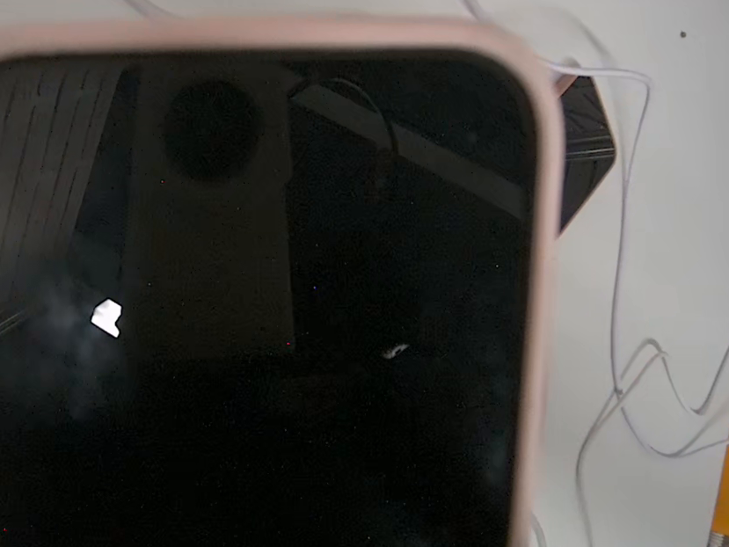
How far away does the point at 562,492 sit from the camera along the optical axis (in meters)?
0.457

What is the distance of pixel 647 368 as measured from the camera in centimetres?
52.7

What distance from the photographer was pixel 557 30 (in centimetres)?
42.8

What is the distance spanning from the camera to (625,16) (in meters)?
0.480

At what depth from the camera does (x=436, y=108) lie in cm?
7.4

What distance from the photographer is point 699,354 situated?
0.586 m

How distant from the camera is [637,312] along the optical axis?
513 millimetres

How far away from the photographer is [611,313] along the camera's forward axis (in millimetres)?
487

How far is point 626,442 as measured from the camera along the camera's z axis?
0.510m

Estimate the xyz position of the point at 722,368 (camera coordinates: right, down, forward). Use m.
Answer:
(0.324, 0.082, 0.613)

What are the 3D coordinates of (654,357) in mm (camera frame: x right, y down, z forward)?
(231, 65, 532)

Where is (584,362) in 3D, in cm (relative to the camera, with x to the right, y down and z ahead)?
(15.5, 6.1, 46.6)
